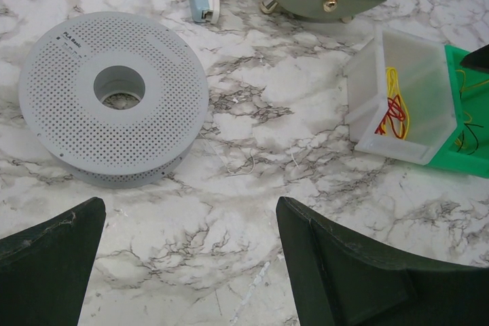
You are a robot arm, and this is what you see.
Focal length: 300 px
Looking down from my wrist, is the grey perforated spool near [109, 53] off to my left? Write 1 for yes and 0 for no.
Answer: 1
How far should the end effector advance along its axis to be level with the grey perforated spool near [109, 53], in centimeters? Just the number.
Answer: 22.7
